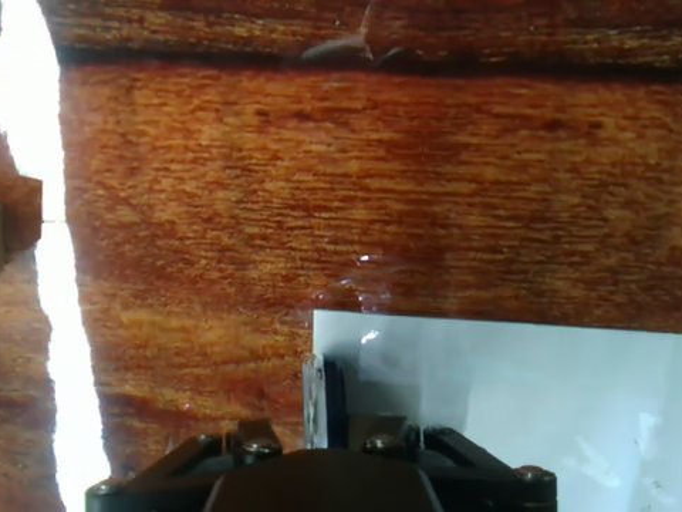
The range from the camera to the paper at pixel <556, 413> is 28.5 cm.
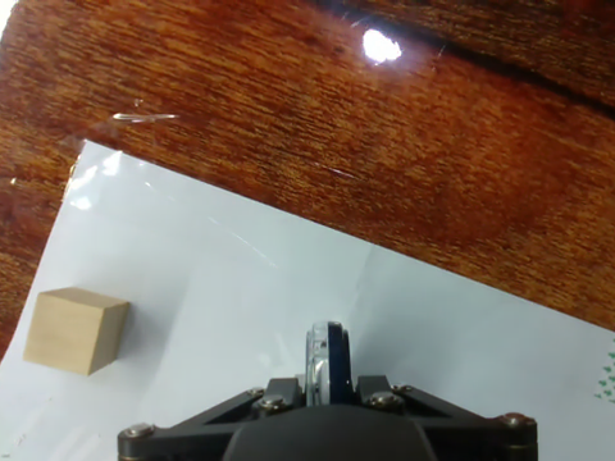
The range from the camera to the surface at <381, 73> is 28.1 cm.
